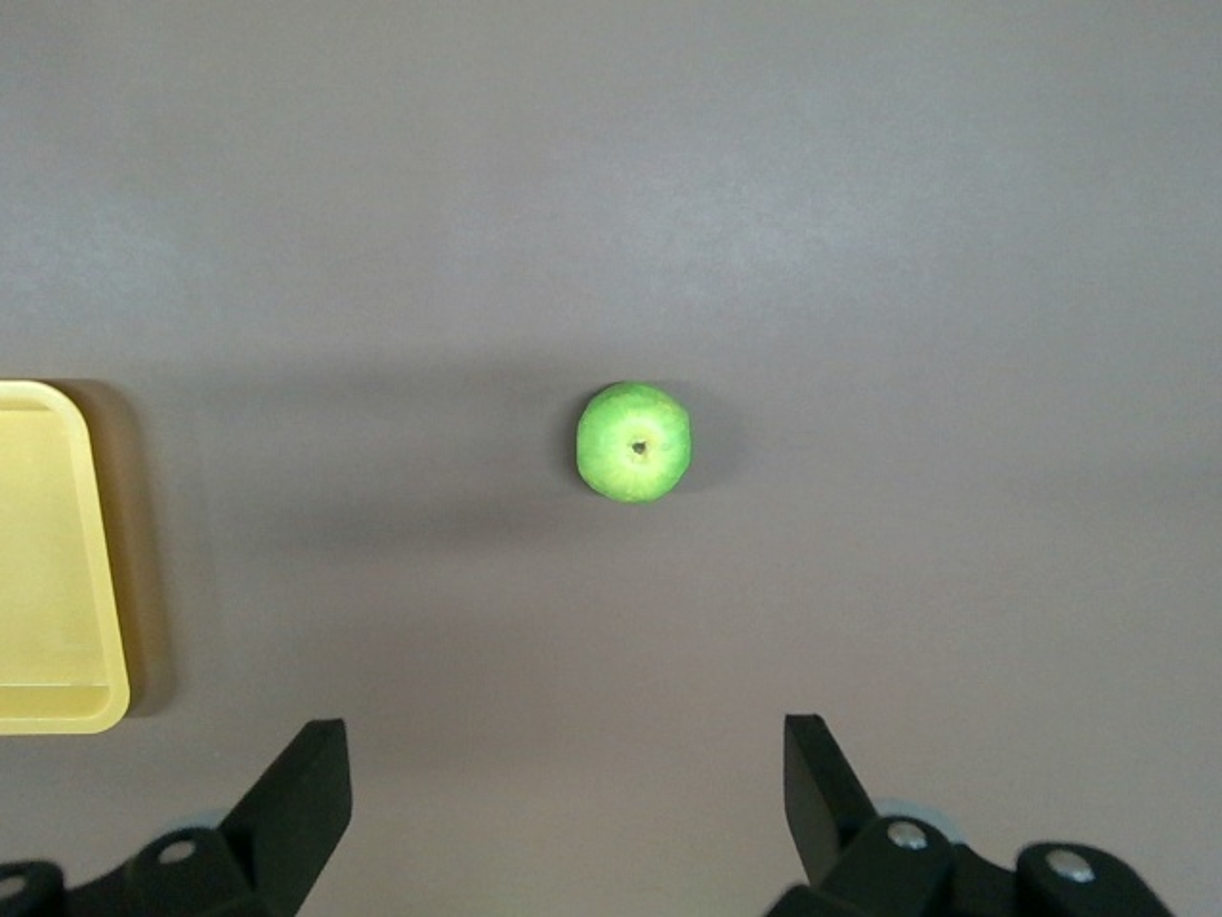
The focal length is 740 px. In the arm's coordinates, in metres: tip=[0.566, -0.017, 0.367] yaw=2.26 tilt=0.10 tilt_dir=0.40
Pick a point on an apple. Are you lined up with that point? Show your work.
Apple: at (634, 430)
Going straight down, the gripper lands at: (606, 455)
Gap right in the image ≈ 0.018 m
Gap up in the image ≈ 0.015 m
Image right, in the arm's axes = (cos(yaw), sin(yaw)) = (cos(2.26), sin(2.26)) = (-0.636, 0.772)
Image up, in the arm's axes = (-sin(yaw), cos(yaw)) = (-0.772, -0.636)
Move = gap right · image right + gap up · image up = 0.018 · (-0.636, 0.772) + 0.015 · (-0.772, -0.636) = (-0.023, 0.004) m
Target = tip + move = (0.566, -0.017) + (-0.023, 0.004) = (0.543, -0.013) m
Length of the move = √((-0.023)² + 0.004²) = 0.023 m
Lined up (within 0.02 m)? 0.023 ≥ 0.02, so no
